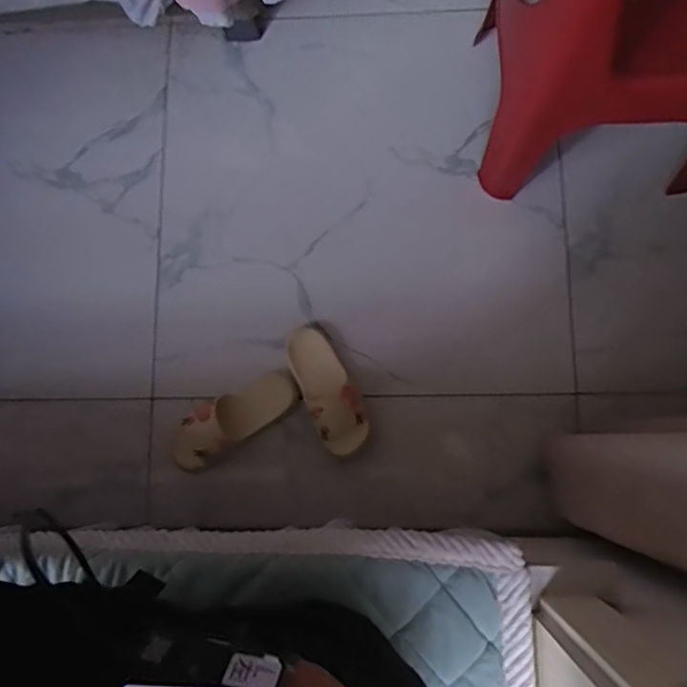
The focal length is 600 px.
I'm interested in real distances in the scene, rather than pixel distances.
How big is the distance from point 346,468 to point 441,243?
1.594 ft

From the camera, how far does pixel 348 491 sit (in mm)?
1238

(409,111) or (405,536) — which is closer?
(405,536)

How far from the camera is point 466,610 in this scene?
0.600 metres

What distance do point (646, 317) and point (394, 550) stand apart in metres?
0.783

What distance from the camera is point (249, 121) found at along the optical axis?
1109mm

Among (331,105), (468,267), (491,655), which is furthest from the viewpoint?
(331,105)

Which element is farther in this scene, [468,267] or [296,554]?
[468,267]

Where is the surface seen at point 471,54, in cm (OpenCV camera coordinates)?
(26.5, -59.5, 123.6)

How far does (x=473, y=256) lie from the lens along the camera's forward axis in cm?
113.2

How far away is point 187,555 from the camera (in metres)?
0.629

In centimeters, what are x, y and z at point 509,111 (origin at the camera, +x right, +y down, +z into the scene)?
(27.3, -38.3, 98.9)

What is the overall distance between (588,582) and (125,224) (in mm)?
1048

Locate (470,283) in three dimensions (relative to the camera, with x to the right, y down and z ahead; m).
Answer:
(0.239, -0.112, 1.123)

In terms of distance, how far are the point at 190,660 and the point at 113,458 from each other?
1052mm

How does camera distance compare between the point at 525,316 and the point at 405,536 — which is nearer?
the point at 405,536

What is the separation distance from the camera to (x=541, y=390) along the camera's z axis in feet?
3.679

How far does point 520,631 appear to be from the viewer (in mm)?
592

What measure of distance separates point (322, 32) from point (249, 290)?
545 millimetres

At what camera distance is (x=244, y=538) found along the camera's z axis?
0.648 metres

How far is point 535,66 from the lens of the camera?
34.39 inches

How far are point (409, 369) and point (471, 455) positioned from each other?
0.684 ft

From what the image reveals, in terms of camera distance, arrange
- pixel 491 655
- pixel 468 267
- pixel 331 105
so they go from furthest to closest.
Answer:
pixel 331 105
pixel 468 267
pixel 491 655
